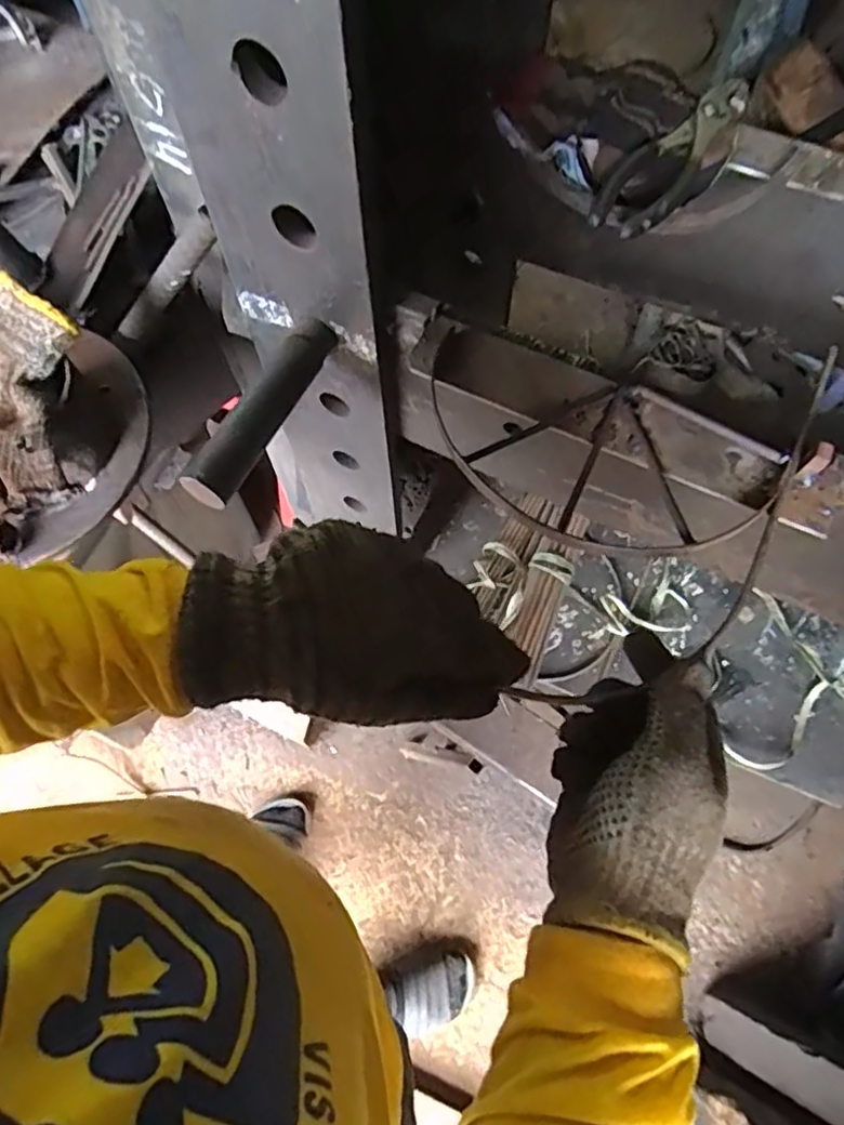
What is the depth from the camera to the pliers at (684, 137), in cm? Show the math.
Opposite edges: (743, 79), (595, 227)
Real size across the line of sight ≈ 15.7 cm
Size in pixels = √((743 - 595)² + (227 - 79)²) = 209 px
Focal length ≈ 690 px
Distance = focal length · real size / size in pixels = 690 · 15.7 / 209 = 51.8 cm
